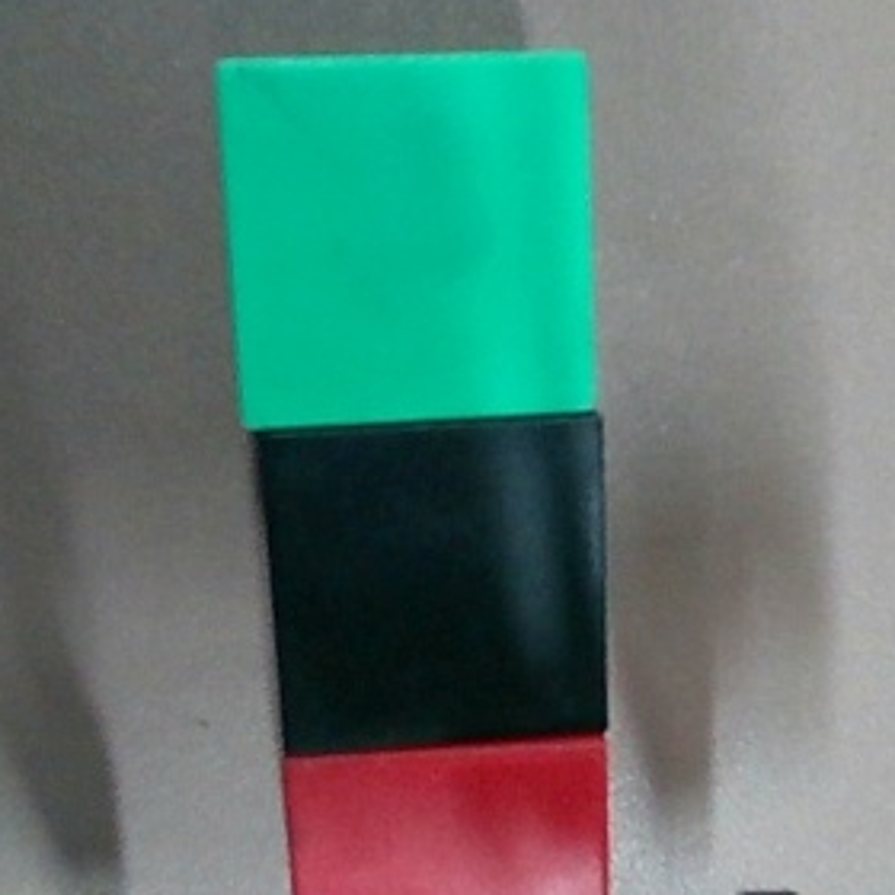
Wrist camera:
Is the width of the black cube at [439, 583] over 0.054 metres? Reply YES or NO.
Answer:
NO
With an aperture of 0.02 metres, is the gripper wide enough for the green cube at [407, 241]? Reply YES or NO.
Answer:
NO
To be placed on the green cube at [407, 241], does the red cube at [449, 887] have to go down or up in the frame?
Answer:
up
To drag the red cube at [449, 887] across to the black cube at [439, 583], does it go up or down in the image?
Answer:
up
